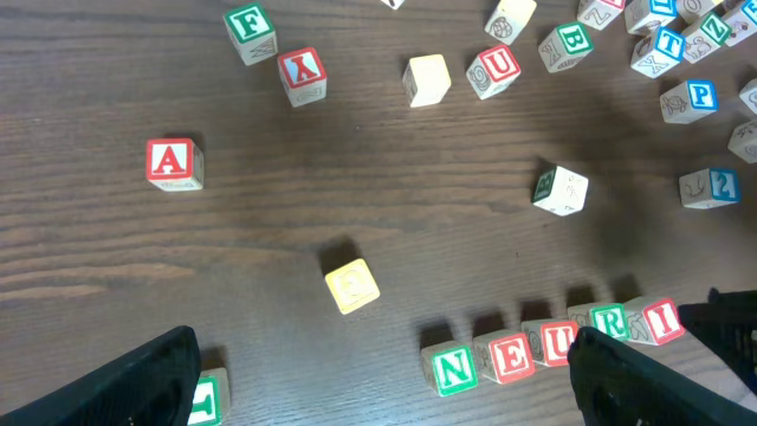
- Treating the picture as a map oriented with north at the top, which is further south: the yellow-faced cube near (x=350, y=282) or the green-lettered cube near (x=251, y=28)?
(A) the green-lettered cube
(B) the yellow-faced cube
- B
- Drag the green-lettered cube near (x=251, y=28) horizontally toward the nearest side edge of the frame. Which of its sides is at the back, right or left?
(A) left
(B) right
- B
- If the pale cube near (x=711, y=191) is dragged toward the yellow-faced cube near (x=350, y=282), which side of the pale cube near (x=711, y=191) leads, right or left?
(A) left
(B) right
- A
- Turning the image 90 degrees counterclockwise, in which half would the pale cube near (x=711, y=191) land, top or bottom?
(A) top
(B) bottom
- A
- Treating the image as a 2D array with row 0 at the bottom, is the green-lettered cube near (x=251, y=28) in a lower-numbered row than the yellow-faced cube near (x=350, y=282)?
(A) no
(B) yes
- A
